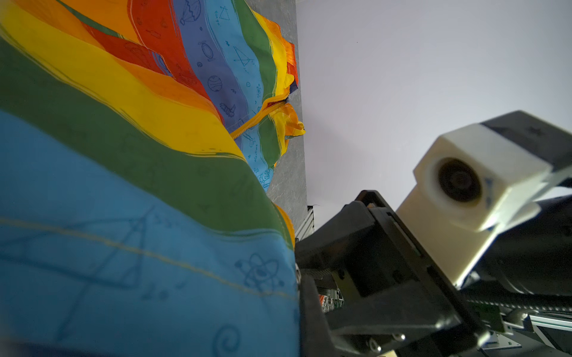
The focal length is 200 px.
- Camera-to-spot at column 320, row 205 range? Reply in plain English.
- Along the camera's viewing axis, the spot at column 320, row 205 is 81.0 cm out.
- Camera-to-spot at column 309, row 110 range? Reply in plain English.
- Along the camera's viewing axis, the spot at column 309, row 110 is 73.7 cm out.
- Camera-to-spot at column 304, row 221 range? Reply in plain English.
- Along the camera's viewing axis, the spot at column 304, row 221 is 71.6 cm out.
- Camera-to-spot at column 298, row 43 range? Reply in plain English.
- Along the camera's viewing axis, the spot at column 298, row 43 is 69.8 cm out.
